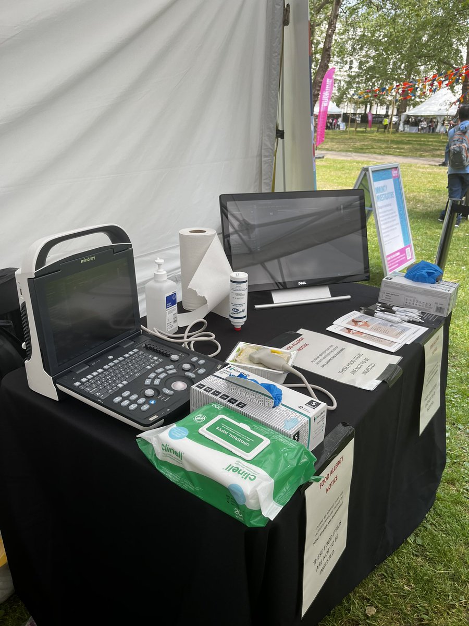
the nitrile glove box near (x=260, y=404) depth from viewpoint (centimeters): 99.1
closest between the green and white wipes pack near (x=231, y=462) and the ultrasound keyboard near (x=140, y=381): green and white wipes pack
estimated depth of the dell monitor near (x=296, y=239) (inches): 64.2
